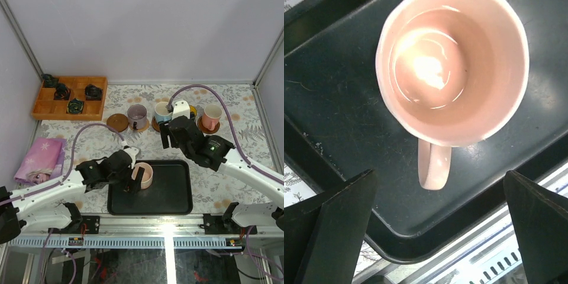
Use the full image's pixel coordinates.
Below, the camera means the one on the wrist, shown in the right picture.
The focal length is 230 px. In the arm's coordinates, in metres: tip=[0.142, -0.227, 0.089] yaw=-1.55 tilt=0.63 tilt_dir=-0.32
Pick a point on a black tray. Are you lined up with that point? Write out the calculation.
Black tray: at (325, 112)
Spot straight below the gripper: (439, 173)
Offset right in the image ≈ -0.083 m
Offset up in the image ≈ 0.031 m
Image right, in the arm's axes = (cos(yaw), sin(yaw)) = (cos(-1.55), sin(-1.55)) = (0.021, -1.000)
Image up, in the arm's axes = (-sin(yaw), cos(yaw)) = (1.000, 0.021)
Move = offset right * image right + offset up * image up = -0.083 * (0.021, -1.000) + 0.031 * (1.000, 0.021) = (0.029, 0.084) m
Target = tip + move = (0.142, -0.227) + (0.029, 0.084) = (0.171, -0.143) m
Length of the move = sqrt(0.029^2 + 0.084^2) = 0.089 m
Lined up (within 0.02 m)? 0.089 >= 0.02, so no
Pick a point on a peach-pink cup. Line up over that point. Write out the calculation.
Peach-pink cup: at (453, 65)
Spot straight below the gripper: (439, 173)
Offset right in the image ≈ 0.025 m
Offset up in the image ≈ 0.069 m
Image right, in the arm's axes = (cos(yaw), sin(yaw)) = (cos(-1.55), sin(-1.55)) = (0.021, -1.000)
Image up, in the arm's axes = (-sin(yaw), cos(yaw)) = (1.000, 0.021)
Move = offset right * image right + offset up * image up = 0.025 * (0.021, -1.000) + 0.069 * (1.000, 0.021) = (0.070, -0.024) m
Target = tip + move = (0.142, -0.227) + (0.070, -0.024) = (0.212, -0.251) m
Length of the move = sqrt(0.070^2 + (-0.024)^2) = 0.074 m
Lined up before the move (within 0.02 m)? 0.074 >= 0.02, so no
